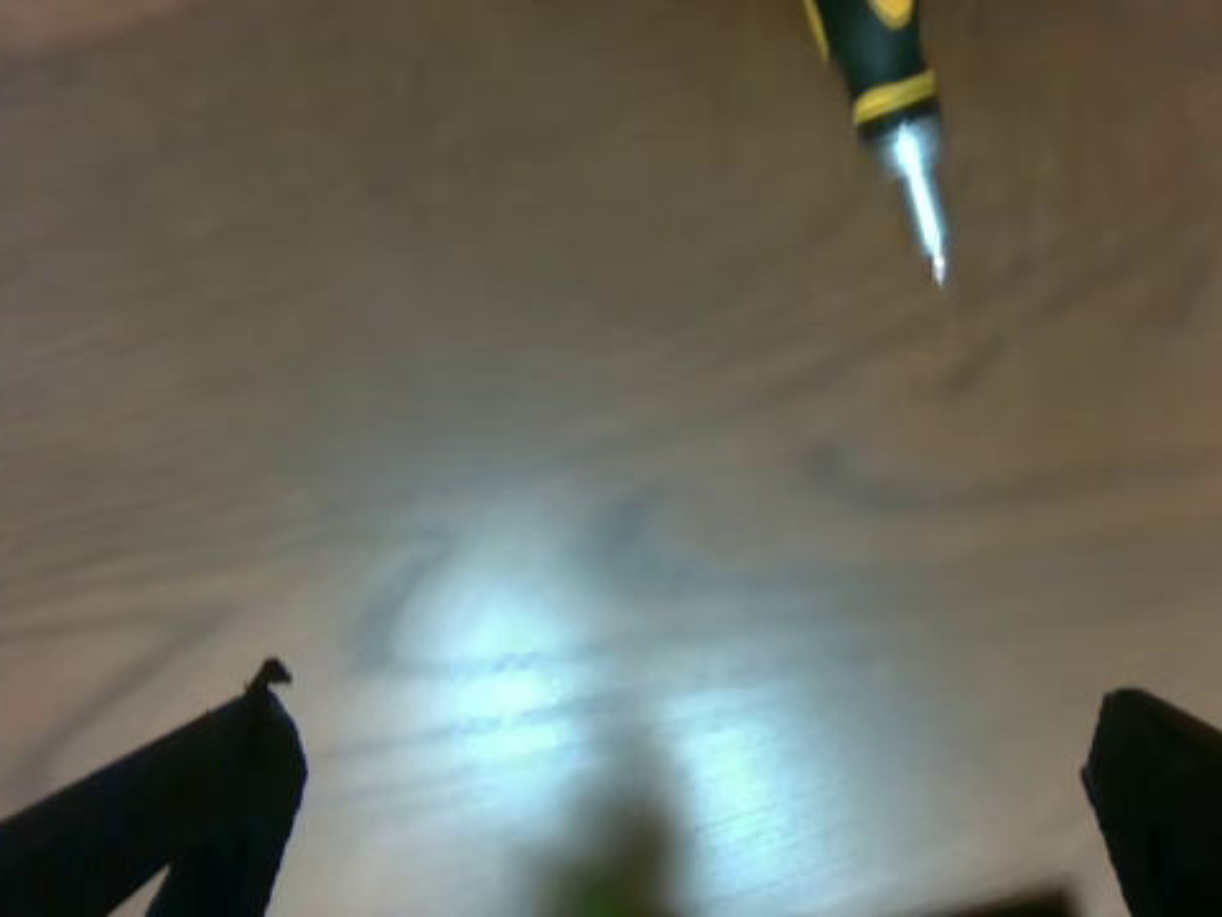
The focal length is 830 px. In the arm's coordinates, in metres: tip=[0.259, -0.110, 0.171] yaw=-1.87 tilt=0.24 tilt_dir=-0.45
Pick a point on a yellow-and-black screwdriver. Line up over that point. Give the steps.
Yellow-and-black screwdriver: at (894, 136)
Spot straight below the gripper: (671, 454)
Error right in the picture ~ 0.064 m
Error up in the picture ~ 0.097 m
Picture right, in the arm's axes = (cos(yaw), sin(yaw)) = (cos(-1.87), sin(-1.87)) = (-0.295, -0.956)
Picture up, in the arm's axes = (-sin(yaw), cos(yaw)) = (0.956, -0.295)
Move = error right * picture right + error up * picture up = 0.064 * (-0.295, -0.956) + 0.097 * (0.956, -0.295) = (0.074, -0.090) m
Target = tip + move = (0.259, -0.110) + (0.074, -0.090) = (0.333, -0.200) m
Distance to move = sqrt(0.074**2 + (-0.090)**2) = 0.117 m
Lined up before the move (within 0.02 m)? 0.117 >= 0.02, so no
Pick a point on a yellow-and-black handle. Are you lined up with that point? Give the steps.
Yellow-and-black handle: at (874, 49)
Spot straight below the gripper: (671, 454)
Error right in the picture ~ 0.056 m
Error up in the picture ~ 0.119 m
Picture right, in the arm's axes = (cos(yaw), sin(yaw)) = (cos(-1.87), sin(-1.87)) = (-0.295, -0.956)
Picture up, in the arm's axes = (-sin(yaw), cos(yaw)) = (0.956, -0.295)
Move = error right * picture right + error up * picture up = 0.056 * (-0.295, -0.956) + 0.119 * (0.956, -0.295) = (0.097, -0.089) m
Target = tip + move = (0.259, -0.110) + (0.097, -0.089) = (0.356, -0.199) m
Distance to move = sqrt(0.097**2 + (-0.089)**2) = 0.132 m
Lined up (within 0.02 m)? 0.132 >= 0.02, so no
